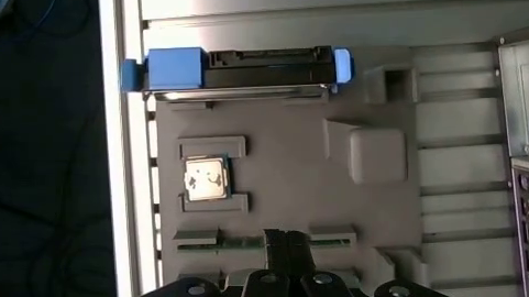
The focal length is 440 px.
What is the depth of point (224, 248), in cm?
34.9
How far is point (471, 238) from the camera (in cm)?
36.7
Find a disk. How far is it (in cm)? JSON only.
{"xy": [237, 69], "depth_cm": 22.0}
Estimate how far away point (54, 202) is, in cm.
121.8
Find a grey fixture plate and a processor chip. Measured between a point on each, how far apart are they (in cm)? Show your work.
Grey fixture plate: pixel (379, 201), depth ≈ 36.4 cm
Processor chip: pixel (205, 178), depth ≈ 35.5 cm
Offset across the image ≈ 14.7 cm
Depth offset = 36.4 − 35.5 = 0.9 cm
Straight-line distance = √(offset across the image² + depth offset²) = √(14.7² + 0.9²) = 14.7 cm
